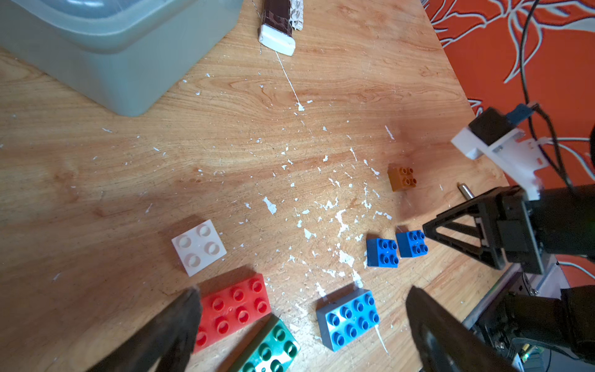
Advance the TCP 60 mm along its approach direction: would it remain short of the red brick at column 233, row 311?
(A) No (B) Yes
(A) No

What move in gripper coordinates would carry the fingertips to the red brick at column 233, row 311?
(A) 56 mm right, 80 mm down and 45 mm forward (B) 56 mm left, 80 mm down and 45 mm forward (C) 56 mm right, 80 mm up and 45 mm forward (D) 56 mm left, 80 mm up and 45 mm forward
(B) 56 mm left, 80 mm down and 45 mm forward

